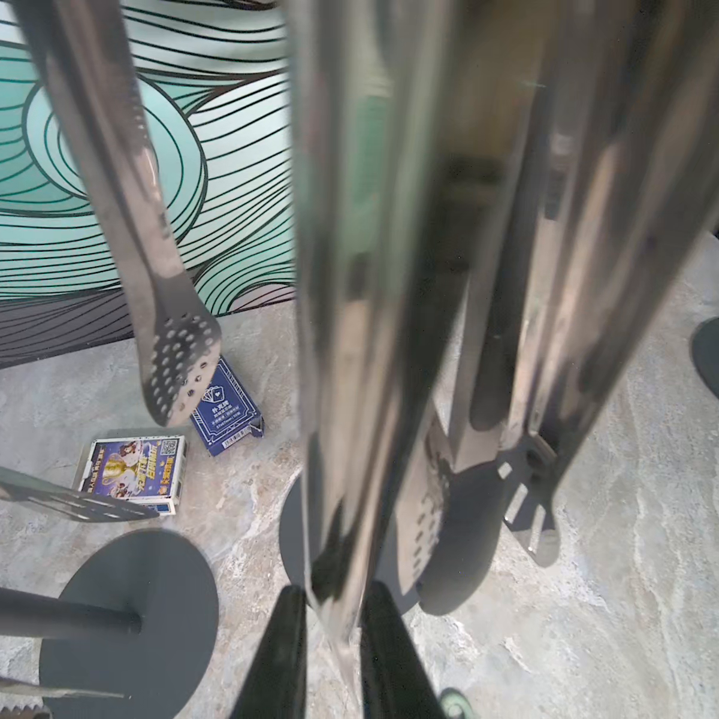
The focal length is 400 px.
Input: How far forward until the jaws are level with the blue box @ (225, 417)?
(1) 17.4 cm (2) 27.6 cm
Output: (2)
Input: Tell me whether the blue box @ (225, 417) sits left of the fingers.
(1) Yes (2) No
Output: (1)
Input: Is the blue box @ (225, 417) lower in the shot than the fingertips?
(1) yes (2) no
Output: (2)
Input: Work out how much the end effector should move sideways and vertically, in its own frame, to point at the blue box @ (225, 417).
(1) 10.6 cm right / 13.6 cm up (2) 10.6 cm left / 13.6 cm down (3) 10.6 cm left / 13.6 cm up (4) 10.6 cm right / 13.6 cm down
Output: (2)
